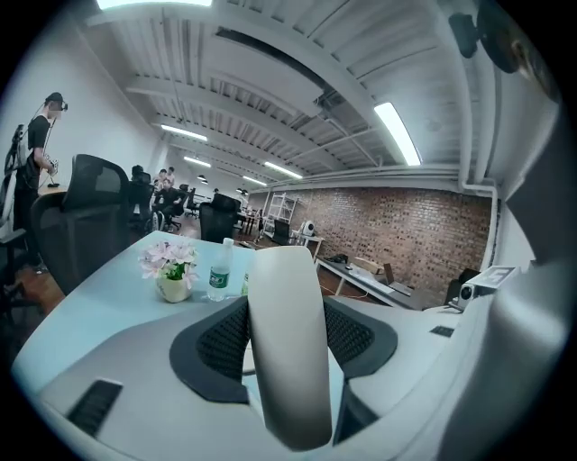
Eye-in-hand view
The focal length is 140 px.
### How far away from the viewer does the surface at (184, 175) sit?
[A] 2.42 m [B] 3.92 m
[B]

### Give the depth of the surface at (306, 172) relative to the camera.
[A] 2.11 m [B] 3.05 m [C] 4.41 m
[C]

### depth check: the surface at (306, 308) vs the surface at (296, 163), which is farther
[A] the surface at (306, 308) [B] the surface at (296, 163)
[B]

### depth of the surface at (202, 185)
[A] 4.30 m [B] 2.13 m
[A]

